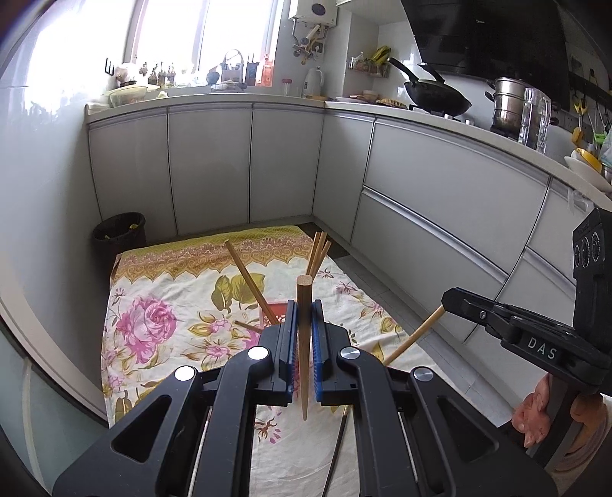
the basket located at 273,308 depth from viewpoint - 15.1 in
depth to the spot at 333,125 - 43.7 in
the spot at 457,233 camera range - 26.6 in
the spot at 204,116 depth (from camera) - 34.0 in
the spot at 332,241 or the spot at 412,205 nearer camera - The spot at 412,205
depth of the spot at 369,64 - 46.6 in
